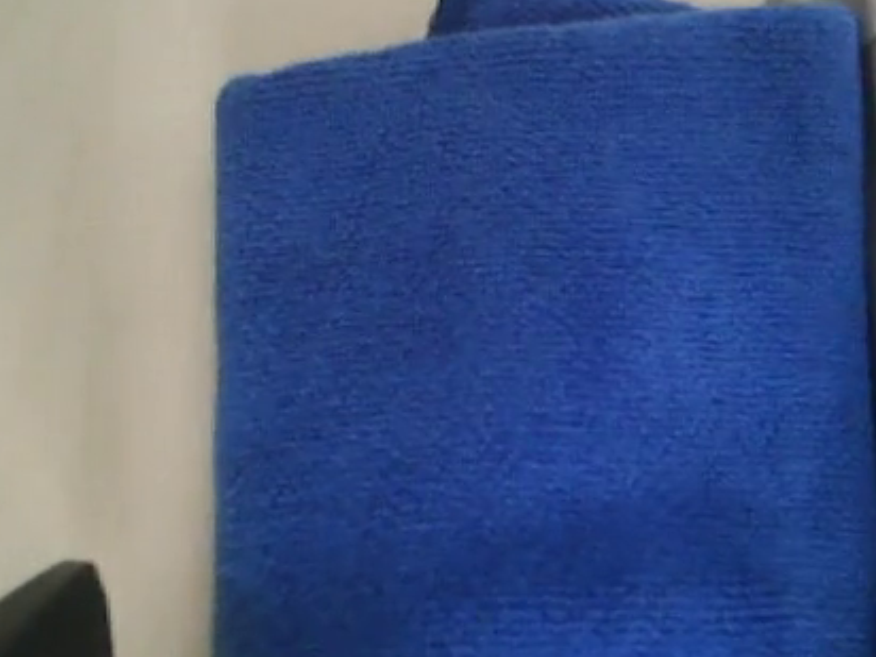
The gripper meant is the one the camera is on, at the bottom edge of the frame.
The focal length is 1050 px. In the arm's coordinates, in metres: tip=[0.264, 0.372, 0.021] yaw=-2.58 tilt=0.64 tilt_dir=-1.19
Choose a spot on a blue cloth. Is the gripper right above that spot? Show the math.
Blue cloth: pixel (553, 583)
Spot straight below the gripper: (537, 654)
Offset right in the image ≈ 0.000 m
Offset up in the image ≈ 0.007 m
Image right, in the arm's axes = (cos(yaw), sin(yaw)) = (cos(-2.58), sin(-2.58)) = (-0.846, -0.533)
Image up, in the arm's axes = (-sin(yaw), cos(yaw)) = (0.533, -0.846)
Move = offset right × image right + offset up × image up = 0.000 × (-0.846, -0.533) + 0.007 × (0.533, -0.846) = (0.004, -0.006) m
Goal = tip + move = (0.264, 0.372) + (0.004, -0.006) = (0.268, 0.366) m
Distance to move = √(0.004² + (-0.006)²) = 0.007 m
Lined up (within 0.02 m)? 0.007 < 0.02, so yes
